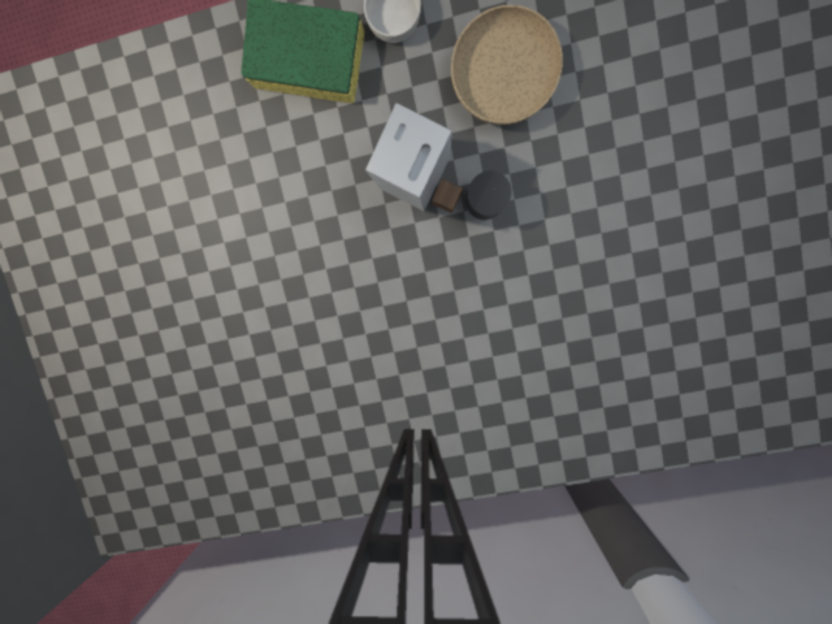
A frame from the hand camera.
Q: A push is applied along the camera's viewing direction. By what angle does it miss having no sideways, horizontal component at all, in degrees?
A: 8
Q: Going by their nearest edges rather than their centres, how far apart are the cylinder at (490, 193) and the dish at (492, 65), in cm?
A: 5
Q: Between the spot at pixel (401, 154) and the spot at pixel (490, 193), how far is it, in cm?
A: 10
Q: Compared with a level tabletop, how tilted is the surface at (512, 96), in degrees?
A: 0
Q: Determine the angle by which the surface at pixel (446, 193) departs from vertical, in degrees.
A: 90
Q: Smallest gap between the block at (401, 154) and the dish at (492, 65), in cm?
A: 4
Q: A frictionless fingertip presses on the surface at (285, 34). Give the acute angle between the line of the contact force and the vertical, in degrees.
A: 0
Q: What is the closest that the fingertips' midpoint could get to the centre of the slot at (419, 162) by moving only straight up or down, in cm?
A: 16
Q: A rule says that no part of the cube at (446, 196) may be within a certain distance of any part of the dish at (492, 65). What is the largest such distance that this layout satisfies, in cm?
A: 7
